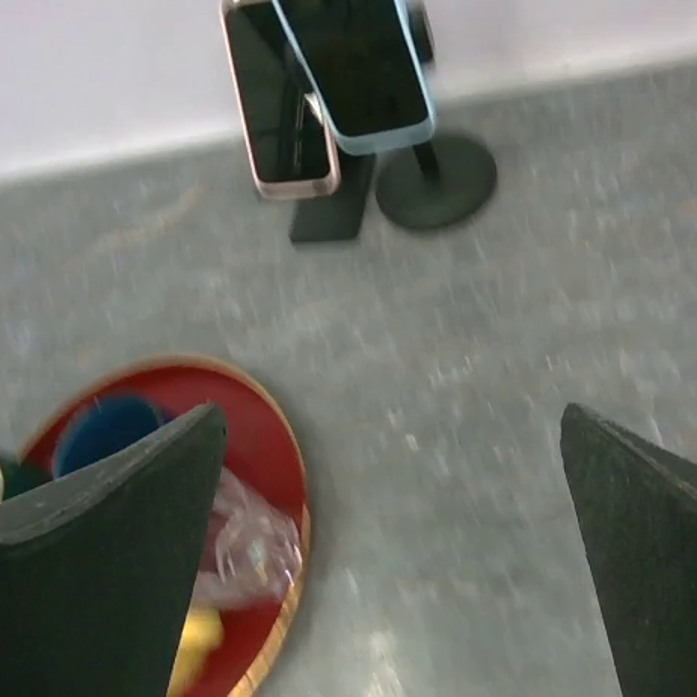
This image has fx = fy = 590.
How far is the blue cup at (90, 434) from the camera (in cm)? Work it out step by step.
Physical size: about 7.7 cm
Edge pixels: (55, 452), (150, 404)
Size in pixels = sqrt((150 - 55)^2 + (452 - 404)^2) = 106 px
Depth = focal length * physical size / size in pixels = 590 * 7.7 / 106 = 42.9 cm
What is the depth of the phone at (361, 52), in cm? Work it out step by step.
Physical size: about 7.3 cm
Edge pixels: (306, 68), (412, 39)
Size in pixels = sqrt((412 - 306)^2 + (68 - 39)^2) = 110 px
Depth = focal length * physical size / size in pixels = 590 * 7.3 / 110 = 39.2 cm
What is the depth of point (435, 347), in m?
0.470
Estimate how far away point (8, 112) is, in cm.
69.2
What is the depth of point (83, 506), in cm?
8.6
